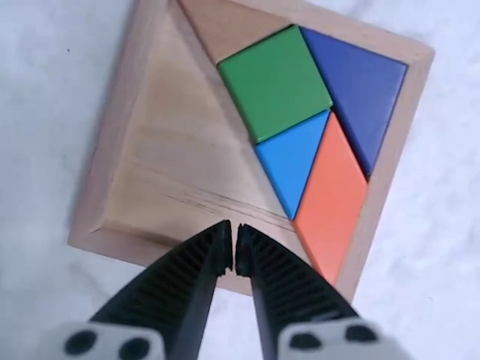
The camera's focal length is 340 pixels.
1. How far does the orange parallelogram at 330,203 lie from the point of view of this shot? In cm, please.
About 14cm from the camera.
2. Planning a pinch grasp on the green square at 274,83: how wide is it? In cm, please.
3cm, roughly.
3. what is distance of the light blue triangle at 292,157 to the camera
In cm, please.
13cm, roughly.
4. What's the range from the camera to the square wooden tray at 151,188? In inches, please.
6in or so.
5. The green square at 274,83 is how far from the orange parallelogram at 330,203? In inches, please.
They're about 2in apart.
